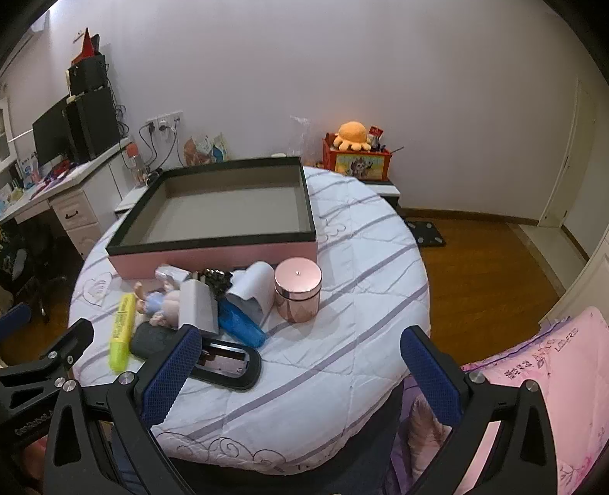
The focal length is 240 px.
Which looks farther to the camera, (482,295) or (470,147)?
(470,147)

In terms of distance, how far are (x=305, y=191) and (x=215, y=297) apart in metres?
0.198

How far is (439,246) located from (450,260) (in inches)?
5.32

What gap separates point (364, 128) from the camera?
106.3cm

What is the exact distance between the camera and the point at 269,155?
1278 mm

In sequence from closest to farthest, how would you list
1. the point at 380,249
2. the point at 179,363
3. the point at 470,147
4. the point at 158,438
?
the point at 179,363 < the point at 158,438 < the point at 380,249 < the point at 470,147

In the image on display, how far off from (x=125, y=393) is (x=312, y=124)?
134.5 cm

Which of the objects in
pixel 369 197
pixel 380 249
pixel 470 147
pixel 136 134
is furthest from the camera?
pixel 470 147

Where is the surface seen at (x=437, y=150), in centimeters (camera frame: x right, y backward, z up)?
(88.3, -130.9, 65.1)

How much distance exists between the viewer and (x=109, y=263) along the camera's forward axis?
291 millimetres

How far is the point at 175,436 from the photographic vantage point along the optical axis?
0.136 meters

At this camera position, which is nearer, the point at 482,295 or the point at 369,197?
the point at 369,197

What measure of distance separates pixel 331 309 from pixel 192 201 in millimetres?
331

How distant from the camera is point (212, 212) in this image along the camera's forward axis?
15.16 inches

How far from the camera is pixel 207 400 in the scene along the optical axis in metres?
0.168

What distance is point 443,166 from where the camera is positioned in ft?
4.555

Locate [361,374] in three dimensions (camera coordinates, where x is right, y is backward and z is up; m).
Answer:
(0.053, -0.193, -0.116)

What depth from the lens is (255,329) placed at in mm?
217

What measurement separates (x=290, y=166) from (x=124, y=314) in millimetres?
371

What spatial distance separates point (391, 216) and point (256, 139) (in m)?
1.072

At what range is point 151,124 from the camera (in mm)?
1027

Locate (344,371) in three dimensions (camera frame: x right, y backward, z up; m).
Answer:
(0.038, -0.195, -0.113)

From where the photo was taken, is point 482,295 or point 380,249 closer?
point 380,249
